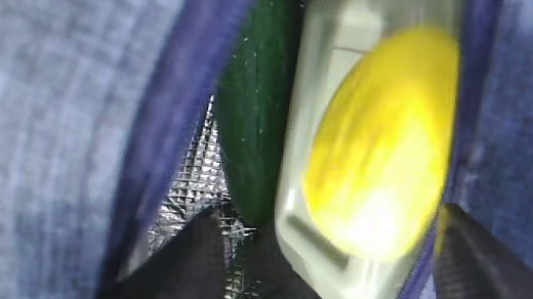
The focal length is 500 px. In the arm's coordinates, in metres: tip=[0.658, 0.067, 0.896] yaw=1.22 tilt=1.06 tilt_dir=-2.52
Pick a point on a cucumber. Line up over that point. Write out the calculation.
Cucumber: at (251, 99)
Where the gripper would land: (325, 240)
Offset right in the picture ≈ -0.082 m
Offset up in the picture ≈ 0.048 m
Picture right, in the arm's axes = (cos(yaw), sin(yaw)) = (cos(1.22), sin(1.22)) = (0.344, 0.939)
Picture up, in the arm's axes = (-sin(yaw), cos(yaw)) = (-0.939, 0.344)
Move = offset right * picture right + offset up * picture up = -0.082 * (0.344, 0.939) + 0.048 * (-0.939, 0.344) = (-0.073, -0.060) m
New position = tip + move = (0.658, 0.067) + (-0.073, -0.060) = (0.585, 0.007) m
Distance to move = sqrt((-0.073)^2 + (-0.060)^2) = 0.094 m
Lined up before moving (within 0.02 m)? 0.094 >= 0.02, so no
